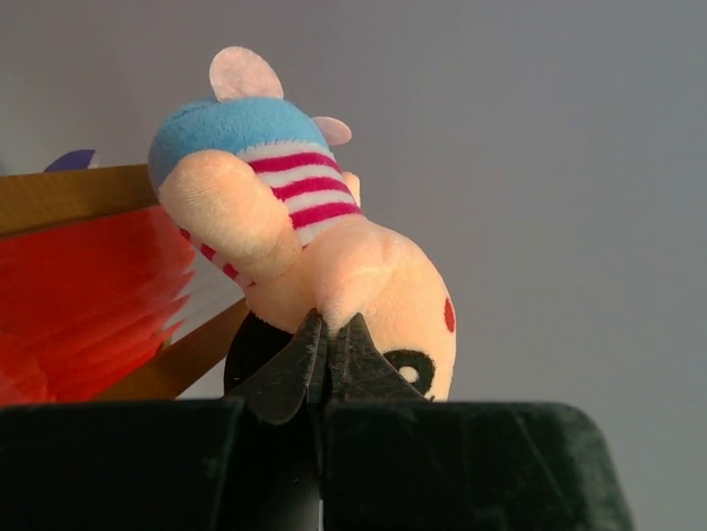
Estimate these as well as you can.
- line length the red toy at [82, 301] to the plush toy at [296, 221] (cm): 11.5
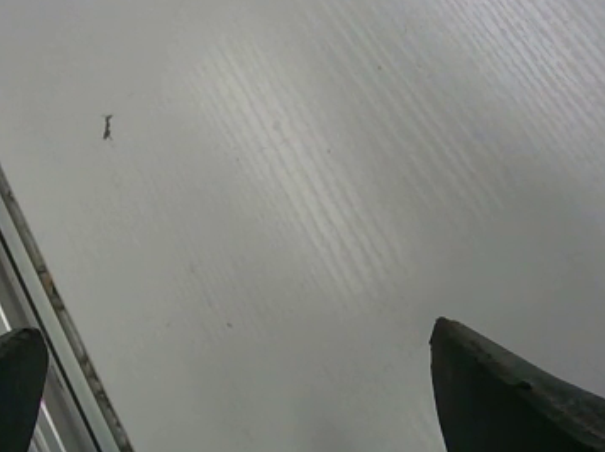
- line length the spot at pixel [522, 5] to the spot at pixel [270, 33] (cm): 10.0
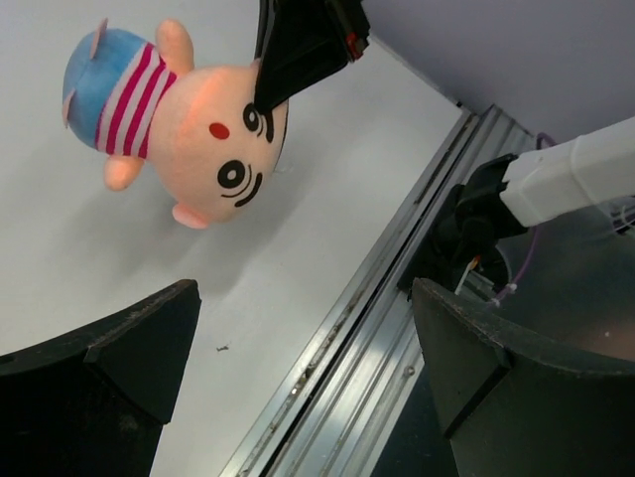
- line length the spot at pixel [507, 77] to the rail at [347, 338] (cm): 49.2
